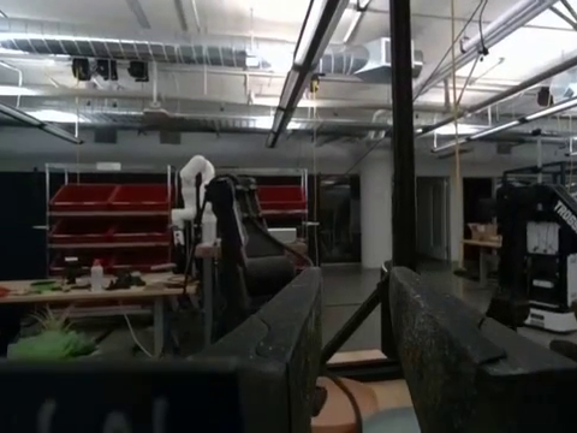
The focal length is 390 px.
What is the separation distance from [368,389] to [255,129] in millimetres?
4638

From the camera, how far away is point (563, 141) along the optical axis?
4780 millimetres

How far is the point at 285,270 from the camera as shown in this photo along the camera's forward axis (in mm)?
548

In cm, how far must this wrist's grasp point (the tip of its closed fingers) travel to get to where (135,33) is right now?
411.6

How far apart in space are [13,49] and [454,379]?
454.3 cm

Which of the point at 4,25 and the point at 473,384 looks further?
the point at 4,25

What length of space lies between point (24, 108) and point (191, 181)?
10.070 feet

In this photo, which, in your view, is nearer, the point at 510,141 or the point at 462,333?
the point at 462,333

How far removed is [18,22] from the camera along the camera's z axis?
3501 mm

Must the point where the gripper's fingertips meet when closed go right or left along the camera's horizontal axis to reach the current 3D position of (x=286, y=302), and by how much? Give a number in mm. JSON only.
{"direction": "left", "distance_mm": 21}

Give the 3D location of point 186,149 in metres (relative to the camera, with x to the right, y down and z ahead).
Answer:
(-1.260, -0.838, 5.045)

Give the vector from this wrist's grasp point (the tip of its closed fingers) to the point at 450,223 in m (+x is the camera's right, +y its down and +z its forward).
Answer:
(2.075, 0.065, 4.748)

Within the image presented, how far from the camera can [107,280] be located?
3019 millimetres

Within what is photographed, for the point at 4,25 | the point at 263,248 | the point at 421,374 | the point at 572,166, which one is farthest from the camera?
the point at 572,166

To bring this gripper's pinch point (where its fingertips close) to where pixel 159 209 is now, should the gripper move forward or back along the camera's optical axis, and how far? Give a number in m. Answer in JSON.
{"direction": "forward", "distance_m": 3.868}

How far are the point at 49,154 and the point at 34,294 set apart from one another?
2.714 m

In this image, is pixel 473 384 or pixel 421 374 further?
pixel 421 374

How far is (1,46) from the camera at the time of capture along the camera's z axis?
11.774ft

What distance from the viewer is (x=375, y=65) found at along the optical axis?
3.633m

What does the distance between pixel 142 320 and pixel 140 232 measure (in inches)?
33.79

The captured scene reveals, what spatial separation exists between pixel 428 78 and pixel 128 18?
2.960 metres

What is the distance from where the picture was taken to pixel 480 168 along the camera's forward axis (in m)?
4.939

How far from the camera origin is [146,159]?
4.929 metres

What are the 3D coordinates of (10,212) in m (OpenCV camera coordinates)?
(-2.479, -0.037, 3.722)

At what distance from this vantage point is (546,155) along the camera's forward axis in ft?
15.710

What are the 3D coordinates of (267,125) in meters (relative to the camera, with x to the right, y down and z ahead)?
(-0.256, -1.160, 5.040)

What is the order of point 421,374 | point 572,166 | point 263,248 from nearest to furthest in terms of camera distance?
1. point 421,374
2. point 263,248
3. point 572,166
